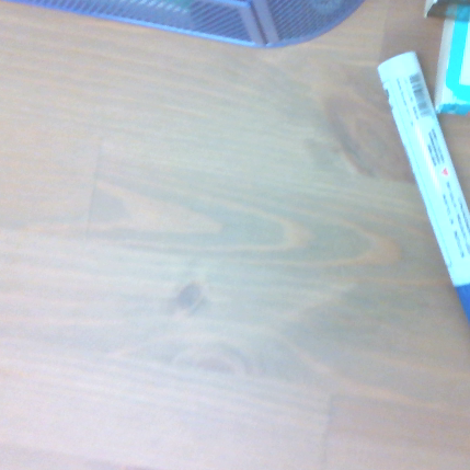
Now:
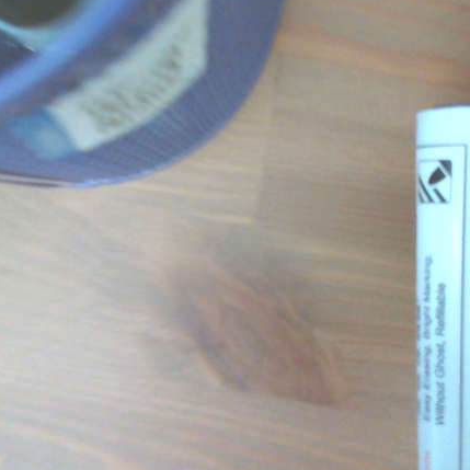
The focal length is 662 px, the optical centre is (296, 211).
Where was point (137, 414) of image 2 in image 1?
[305, 192]
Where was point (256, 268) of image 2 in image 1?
[380, 97]
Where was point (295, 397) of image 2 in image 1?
[405, 181]
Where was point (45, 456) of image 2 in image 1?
[249, 218]
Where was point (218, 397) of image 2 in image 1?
[356, 181]
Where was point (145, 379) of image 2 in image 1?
[310, 169]
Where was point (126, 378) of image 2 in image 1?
[298, 169]
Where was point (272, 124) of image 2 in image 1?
[390, 2]
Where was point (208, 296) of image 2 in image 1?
[349, 115]
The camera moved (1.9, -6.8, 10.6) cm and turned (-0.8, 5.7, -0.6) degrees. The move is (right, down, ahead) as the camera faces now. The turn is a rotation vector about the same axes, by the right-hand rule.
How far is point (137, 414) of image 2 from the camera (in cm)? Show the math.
Same point in image 1: (305, 192)
Lens distortion: small
Corrected for the turn = (305, 192) rotated by (0.8, -5.7, 0.6) degrees = (239, 182)
Disparity in y = 182 - 414 = -232 px
Pixels from centre = 182 - 211 = -29 px
Depth = (focal length * move down - pixels from centre * move ahead) / disparity = (662 * (-6.8) - (-29) * 10.6) / (-232) = (-4501.6 - (-307.4)) / (-232) = -4194.2 / (-232) = 18.1 cm
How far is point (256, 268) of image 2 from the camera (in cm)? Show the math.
Same point in image 1: (380, 97)
Lens distortion: small
Corrected for the turn = (380, 97) rotated by (0.8, -5.7, 0.6) degrees = (315, 89)
Disparity in y = 89 - 268 = -179 px
Pixels from centre = 89 - 211 = -122 px
Depth = (focal length * move down - pixels from centre * move ahead) / disparity = (662 * (-6.8) - (-122) * 10.6) / (-179) = (-4501.6 - (-1293.2)) / (-179) = -3208.4 / (-179) = 17.9 cm
